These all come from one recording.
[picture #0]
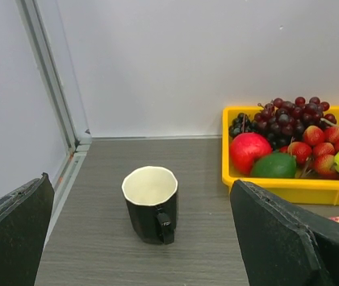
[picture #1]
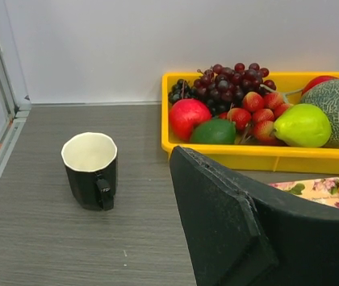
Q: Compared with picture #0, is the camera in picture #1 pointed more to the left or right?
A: Right
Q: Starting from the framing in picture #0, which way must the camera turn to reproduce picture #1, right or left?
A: Right
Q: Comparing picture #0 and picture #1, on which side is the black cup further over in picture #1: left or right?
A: Left
